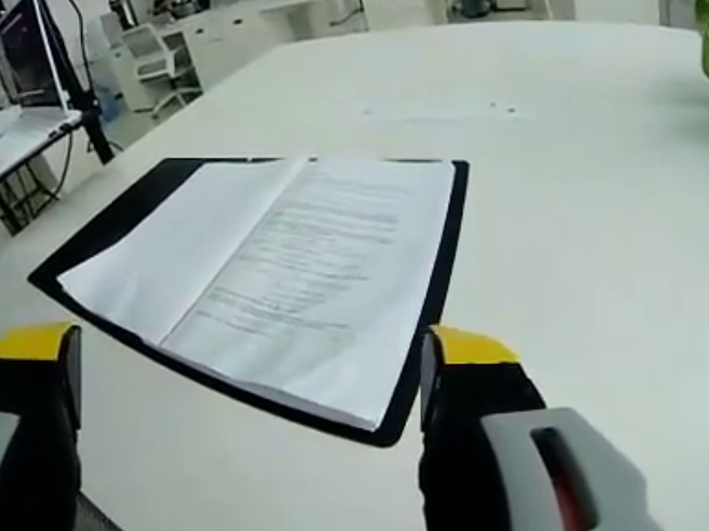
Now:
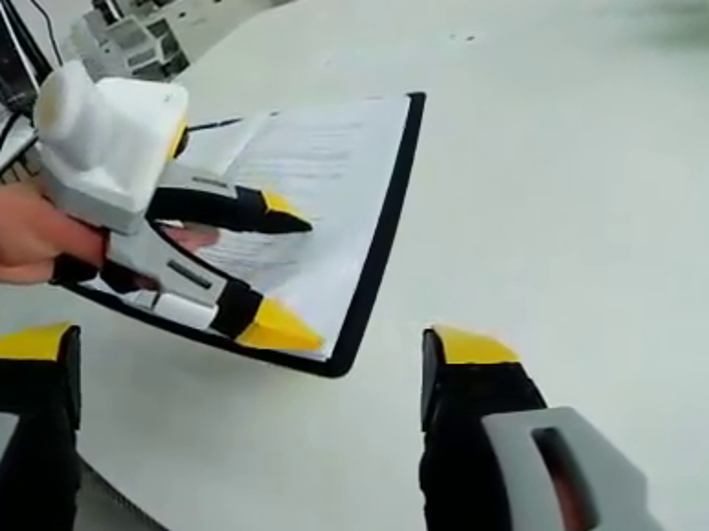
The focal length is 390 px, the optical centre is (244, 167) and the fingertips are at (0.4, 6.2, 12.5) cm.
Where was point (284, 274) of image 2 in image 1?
[330, 335]
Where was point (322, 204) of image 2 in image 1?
[371, 268]
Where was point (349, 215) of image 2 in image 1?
[399, 282]
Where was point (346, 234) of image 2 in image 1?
[396, 300]
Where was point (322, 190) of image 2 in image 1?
[371, 252]
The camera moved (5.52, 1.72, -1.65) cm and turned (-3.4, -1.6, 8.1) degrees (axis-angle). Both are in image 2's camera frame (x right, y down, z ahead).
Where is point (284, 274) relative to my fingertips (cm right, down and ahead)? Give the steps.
Same point in image 1: (330, 335)
Lens distortion: too large to triangulate
Depth by eye ≈ 27.2 cm
Right of the camera ≈ 2.9 cm
Down from the camera ≈ 7.7 cm
From the fingertips = (right, down, depth) − fingertips = (2.9, 7.7, 27.2) − (0.4, 6.2, 12.5) = (2.5, 1.5, 14.7) cm
If I closed now, would that point be between the fingertips? no
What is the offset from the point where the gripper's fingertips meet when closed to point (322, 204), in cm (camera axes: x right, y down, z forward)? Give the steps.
Same point in image 1: (371, 268)
Lens distortion: too large to triangulate
Depth by eye ≈ 31.8 cm
Right of the camera ≈ 6.5 cm
Down from the camera ≈ 3.1 cm
From the fingertips = (right, down, depth) − fingertips = (6.5, 3.1, 31.8) − (0.4, 6.2, 12.5) = (6.1, -3.1, 19.3) cm
If I closed now, would that point be between the fingertips? no
